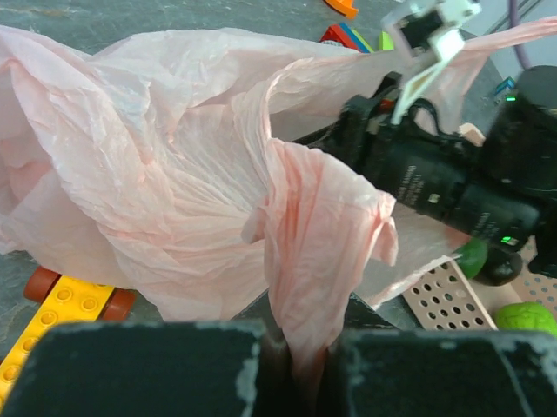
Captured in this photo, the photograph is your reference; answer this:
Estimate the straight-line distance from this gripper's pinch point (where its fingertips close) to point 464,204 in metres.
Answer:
0.131

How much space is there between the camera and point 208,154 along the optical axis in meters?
0.207

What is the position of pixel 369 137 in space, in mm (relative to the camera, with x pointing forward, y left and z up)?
(236, -58, 45)

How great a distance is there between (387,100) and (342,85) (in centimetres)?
3.7

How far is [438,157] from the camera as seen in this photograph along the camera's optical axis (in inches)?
8.92

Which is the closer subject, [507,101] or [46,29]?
[507,101]

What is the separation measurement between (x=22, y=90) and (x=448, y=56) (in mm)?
217

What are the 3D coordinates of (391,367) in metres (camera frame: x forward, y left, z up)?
(0.030, -0.009, -0.013)

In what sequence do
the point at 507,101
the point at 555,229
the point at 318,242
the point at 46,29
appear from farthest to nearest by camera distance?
the point at 46,29 → the point at 555,229 → the point at 507,101 → the point at 318,242

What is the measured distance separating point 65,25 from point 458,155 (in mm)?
380

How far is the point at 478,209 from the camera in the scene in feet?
0.730

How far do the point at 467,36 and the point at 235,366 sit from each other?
102.2 cm

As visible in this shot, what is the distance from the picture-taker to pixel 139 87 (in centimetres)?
20.0

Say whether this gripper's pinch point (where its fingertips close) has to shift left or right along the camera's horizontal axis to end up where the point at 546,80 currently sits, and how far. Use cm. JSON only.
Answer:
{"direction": "right", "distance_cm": 12.7}

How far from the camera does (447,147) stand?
0.748 ft

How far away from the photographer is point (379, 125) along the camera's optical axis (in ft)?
0.745

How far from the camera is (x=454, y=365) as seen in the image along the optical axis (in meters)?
0.030

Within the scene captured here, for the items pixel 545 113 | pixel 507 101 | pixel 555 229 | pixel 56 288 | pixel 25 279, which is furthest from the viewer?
pixel 25 279

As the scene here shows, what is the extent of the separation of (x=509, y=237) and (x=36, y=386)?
0.822 feet

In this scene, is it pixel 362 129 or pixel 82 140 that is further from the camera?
pixel 362 129

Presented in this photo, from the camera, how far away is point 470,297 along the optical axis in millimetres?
344

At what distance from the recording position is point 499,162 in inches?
8.00

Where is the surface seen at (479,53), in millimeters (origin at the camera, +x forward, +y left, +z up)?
(221, -125, 96)

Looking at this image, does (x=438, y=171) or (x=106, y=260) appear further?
(x=106, y=260)

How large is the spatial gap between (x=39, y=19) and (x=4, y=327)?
28.2 cm

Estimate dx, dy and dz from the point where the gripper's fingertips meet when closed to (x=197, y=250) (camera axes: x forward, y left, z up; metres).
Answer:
(0.059, 0.056, -0.004)

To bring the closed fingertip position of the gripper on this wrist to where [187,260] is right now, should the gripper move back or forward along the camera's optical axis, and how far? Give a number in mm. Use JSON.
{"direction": "forward", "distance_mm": 60}
